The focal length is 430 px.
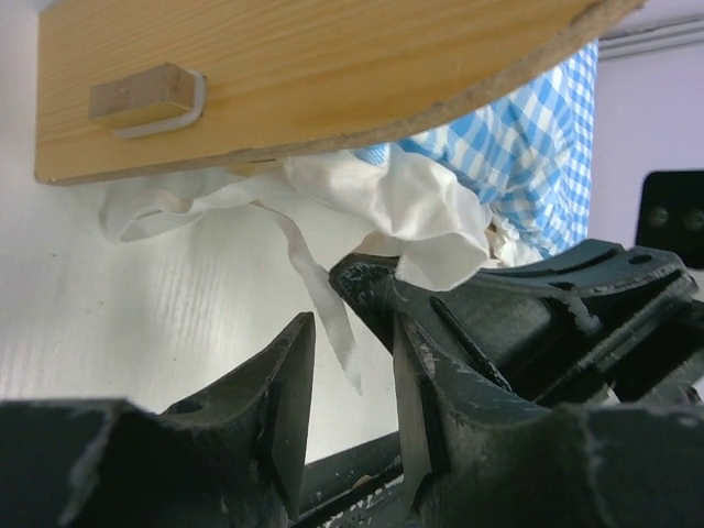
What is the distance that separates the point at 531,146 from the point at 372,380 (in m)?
0.241

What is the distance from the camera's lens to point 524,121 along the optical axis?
205mm

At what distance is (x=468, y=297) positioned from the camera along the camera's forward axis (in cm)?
15.2

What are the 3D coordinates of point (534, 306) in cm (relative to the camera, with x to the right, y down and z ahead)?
(6.3, 1.6, 15.5)

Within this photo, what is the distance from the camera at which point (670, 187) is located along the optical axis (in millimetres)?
193

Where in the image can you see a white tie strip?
[328, 314]

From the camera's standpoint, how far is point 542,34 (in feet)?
0.212

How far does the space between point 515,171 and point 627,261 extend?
8.4cm

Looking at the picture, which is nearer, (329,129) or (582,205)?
(329,129)

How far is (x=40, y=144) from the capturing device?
15.2 cm

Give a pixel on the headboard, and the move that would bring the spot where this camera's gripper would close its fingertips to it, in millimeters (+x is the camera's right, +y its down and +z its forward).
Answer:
[309, 77], offset (-8, -58, -60)

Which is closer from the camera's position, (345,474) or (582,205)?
(345,474)

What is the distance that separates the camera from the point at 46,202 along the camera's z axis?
6.19 inches

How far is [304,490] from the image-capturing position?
31.0 centimetres

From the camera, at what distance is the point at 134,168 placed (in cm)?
12.3

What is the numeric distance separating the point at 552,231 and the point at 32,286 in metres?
0.363

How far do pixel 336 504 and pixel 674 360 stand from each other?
0.952 ft

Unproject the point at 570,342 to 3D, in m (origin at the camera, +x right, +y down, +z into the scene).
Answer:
(0.077, 0.029, 0.156)

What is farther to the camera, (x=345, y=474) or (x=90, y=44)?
(x=345, y=474)
